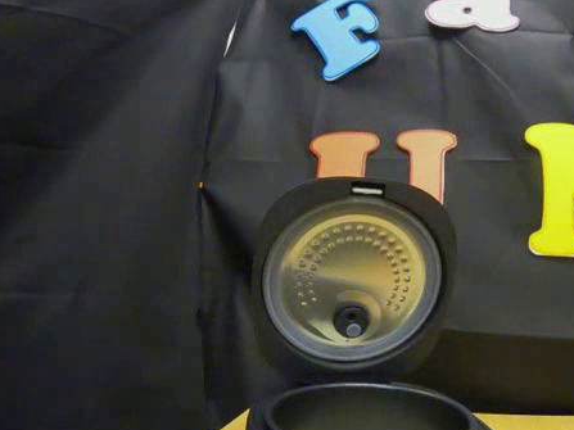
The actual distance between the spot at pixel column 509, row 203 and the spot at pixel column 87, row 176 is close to 33.7in.
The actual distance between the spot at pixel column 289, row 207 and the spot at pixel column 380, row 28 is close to 30.2in.
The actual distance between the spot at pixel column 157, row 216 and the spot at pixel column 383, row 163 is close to 20.0in.
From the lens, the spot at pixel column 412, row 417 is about 13.4in away.
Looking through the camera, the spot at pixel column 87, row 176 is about 32.3in away.
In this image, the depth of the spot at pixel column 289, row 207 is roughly 15.3in.
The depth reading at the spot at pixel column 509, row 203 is 26.7in.
